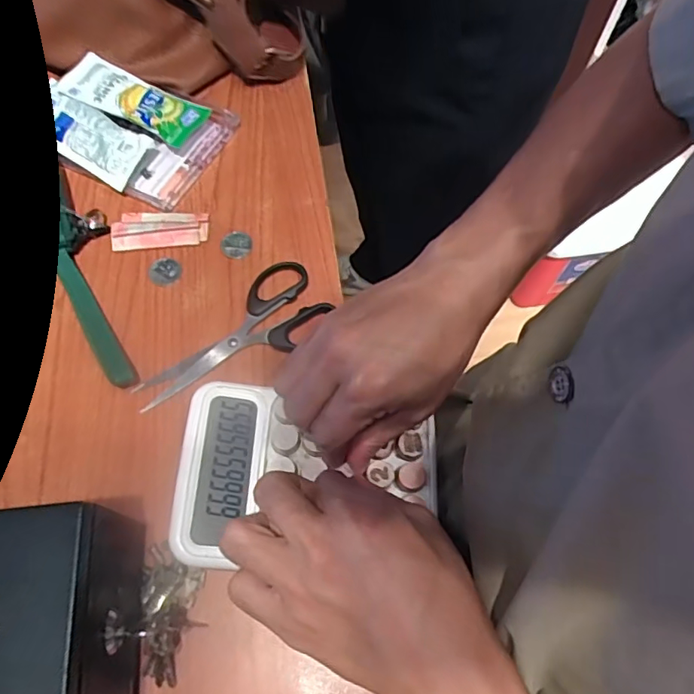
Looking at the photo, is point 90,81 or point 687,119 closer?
point 687,119

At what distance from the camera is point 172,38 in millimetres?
466

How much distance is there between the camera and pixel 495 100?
1.957 feet

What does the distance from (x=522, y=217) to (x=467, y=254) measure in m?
0.038

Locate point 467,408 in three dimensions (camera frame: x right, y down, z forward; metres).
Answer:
(0.089, 0.045, 0.398)

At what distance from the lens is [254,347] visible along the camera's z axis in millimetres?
379

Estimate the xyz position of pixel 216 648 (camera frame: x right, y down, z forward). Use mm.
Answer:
(-74, 170, 304)

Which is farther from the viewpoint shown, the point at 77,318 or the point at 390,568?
the point at 77,318

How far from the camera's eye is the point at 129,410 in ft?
1.184

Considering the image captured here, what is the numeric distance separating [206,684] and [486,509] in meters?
0.182

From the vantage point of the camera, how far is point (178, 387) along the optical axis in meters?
0.367

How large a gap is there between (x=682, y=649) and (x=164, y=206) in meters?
0.419

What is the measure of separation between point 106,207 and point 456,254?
29.2 cm

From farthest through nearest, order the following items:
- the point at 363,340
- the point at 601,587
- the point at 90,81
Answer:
the point at 90,81 → the point at 363,340 → the point at 601,587

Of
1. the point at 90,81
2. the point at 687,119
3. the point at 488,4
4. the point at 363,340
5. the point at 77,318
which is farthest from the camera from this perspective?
the point at 488,4

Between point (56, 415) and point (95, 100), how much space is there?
0.849 feet

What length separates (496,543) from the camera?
0.269m

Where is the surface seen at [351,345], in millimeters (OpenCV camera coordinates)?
(2, -1, 268)

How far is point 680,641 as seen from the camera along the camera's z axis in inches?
7.11

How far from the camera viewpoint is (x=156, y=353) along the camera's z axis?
1.240 ft

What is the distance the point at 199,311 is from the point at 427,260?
17.9 cm

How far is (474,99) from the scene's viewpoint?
58.4cm

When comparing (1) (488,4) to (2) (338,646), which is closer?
(2) (338,646)
